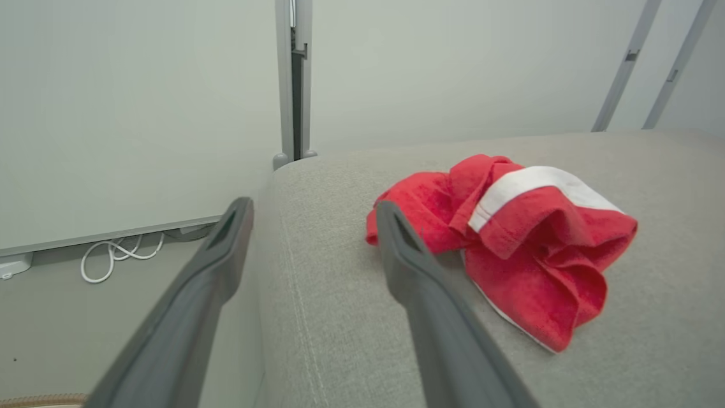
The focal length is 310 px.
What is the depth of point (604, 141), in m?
0.565
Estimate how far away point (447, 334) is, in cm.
6.4
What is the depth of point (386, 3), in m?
0.686
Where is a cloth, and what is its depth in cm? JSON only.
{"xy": [479, 215], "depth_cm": 23.5}
